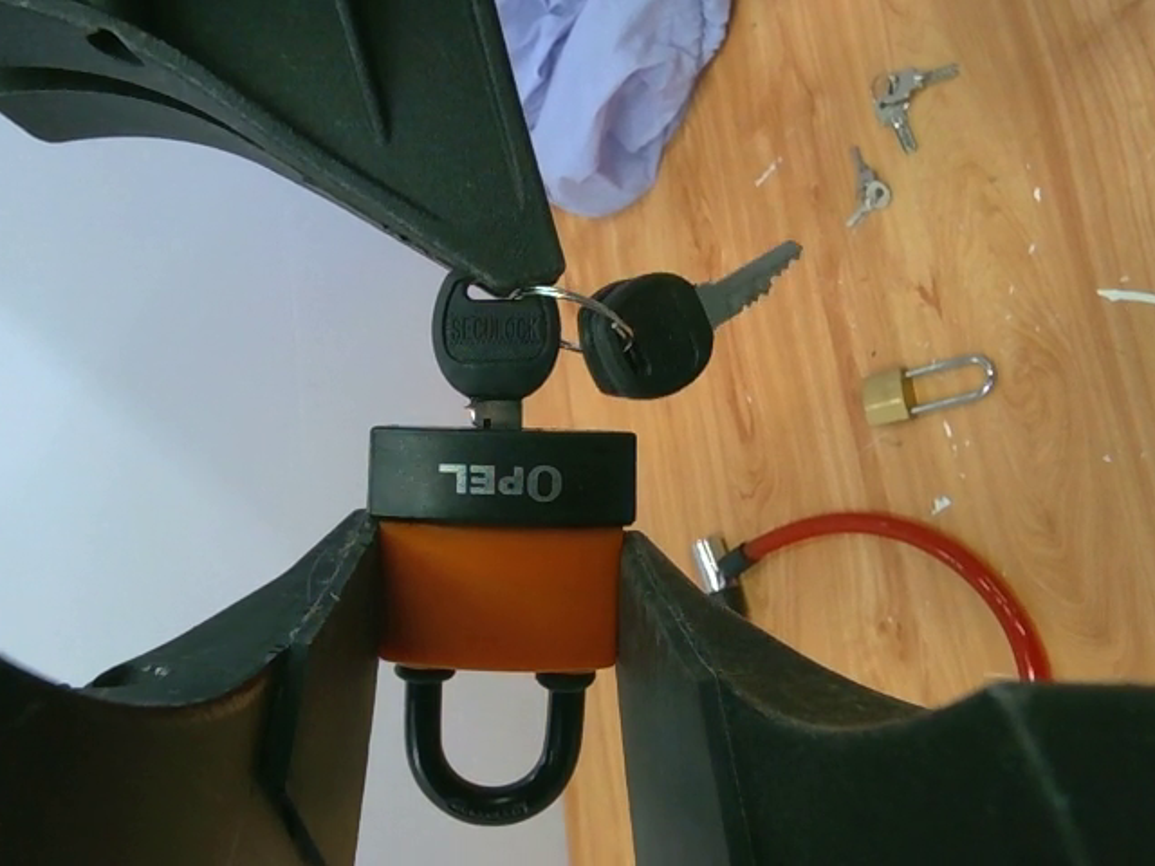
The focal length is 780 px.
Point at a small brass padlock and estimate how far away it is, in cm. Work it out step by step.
Pixel: (894, 405)
Endpoints: (863, 402), (995, 375)
Size in pixels = √((995 − 863)² + (402 − 375)²) = 135 px
True size ≈ 7.0 cm
Depth = focal length × true size / size in pixels = 780 × 7.0 / 135 = 40.4 cm
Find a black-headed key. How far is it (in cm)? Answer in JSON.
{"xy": [643, 368], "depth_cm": 15.1}
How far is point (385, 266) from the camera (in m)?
0.85
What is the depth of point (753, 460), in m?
0.56
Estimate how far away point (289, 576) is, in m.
0.11
